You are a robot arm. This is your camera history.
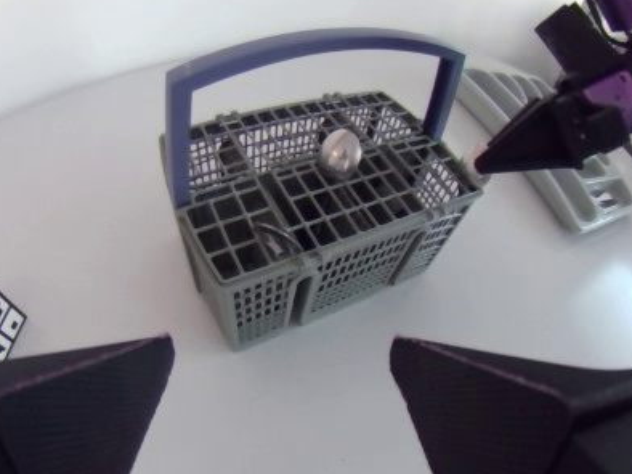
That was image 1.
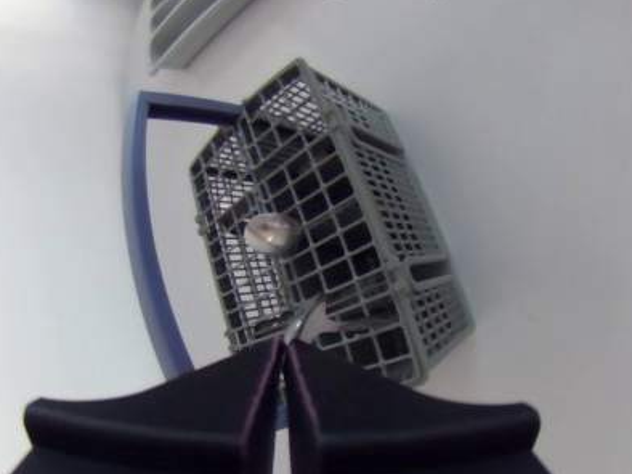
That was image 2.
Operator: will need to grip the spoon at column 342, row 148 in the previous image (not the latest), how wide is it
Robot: about 3.3 cm
